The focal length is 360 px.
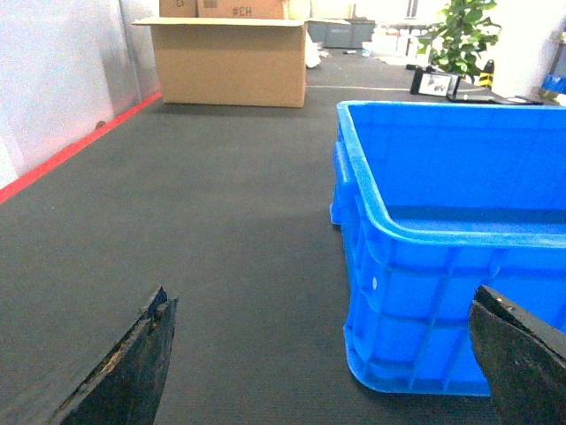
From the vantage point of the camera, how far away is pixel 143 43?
120.1 cm

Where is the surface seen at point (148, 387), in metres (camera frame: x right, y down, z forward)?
(-0.034, 0.039, 0.083)

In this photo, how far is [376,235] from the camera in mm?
236

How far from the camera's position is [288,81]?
1.097 meters

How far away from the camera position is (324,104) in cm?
118.8

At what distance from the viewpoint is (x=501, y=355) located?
88mm

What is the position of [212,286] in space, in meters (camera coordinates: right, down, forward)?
(-0.093, 0.078, 0.423)

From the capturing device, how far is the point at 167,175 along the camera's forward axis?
69.2cm

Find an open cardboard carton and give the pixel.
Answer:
(231, 57)

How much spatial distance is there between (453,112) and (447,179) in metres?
0.100

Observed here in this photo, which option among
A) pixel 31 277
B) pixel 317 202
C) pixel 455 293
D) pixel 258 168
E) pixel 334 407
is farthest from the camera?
pixel 258 168

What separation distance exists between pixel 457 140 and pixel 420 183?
8.0cm

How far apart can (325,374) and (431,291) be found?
138 mm

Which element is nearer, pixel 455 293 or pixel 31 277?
pixel 455 293

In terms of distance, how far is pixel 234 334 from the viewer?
363 millimetres

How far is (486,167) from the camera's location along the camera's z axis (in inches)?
20.77

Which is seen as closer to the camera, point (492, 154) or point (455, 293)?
point (455, 293)

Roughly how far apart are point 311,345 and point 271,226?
22.5cm
